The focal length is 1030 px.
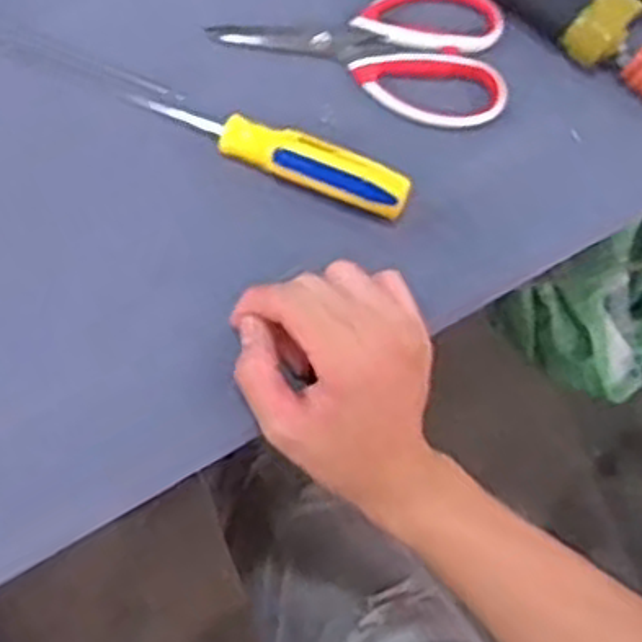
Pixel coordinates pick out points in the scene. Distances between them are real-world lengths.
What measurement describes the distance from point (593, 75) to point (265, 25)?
0.687ft

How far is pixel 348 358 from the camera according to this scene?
529 millimetres

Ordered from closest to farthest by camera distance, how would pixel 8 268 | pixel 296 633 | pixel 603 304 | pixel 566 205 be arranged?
1. pixel 8 268
2. pixel 566 205
3. pixel 296 633
4. pixel 603 304

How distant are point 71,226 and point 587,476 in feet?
3.06

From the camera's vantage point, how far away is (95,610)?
1.18m

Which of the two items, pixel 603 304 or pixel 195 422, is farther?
pixel 603 304

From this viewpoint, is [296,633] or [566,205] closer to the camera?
[566,205]

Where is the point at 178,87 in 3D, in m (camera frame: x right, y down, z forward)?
(-0.086, -0.141, 0.607)

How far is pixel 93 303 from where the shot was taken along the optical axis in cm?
57.0

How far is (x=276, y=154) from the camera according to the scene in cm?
58.1

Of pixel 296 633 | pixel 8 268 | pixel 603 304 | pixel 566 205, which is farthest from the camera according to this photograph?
pixel 603 304

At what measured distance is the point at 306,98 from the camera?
618mm

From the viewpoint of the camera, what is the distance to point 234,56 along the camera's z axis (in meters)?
0.62

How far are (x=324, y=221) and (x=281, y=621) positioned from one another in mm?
326

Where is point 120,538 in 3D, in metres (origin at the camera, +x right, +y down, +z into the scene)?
(-0.226, 0.240, 1.173)

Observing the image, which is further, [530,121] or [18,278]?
[530,121]

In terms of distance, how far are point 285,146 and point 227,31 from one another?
99 mm

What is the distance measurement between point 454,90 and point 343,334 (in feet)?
0.63

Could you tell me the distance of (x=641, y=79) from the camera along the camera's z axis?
65.0 cm

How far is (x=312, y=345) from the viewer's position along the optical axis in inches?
20.84

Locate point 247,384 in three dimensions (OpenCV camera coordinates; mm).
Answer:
(-39, 32, 542)

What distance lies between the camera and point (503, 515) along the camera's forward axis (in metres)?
0.56
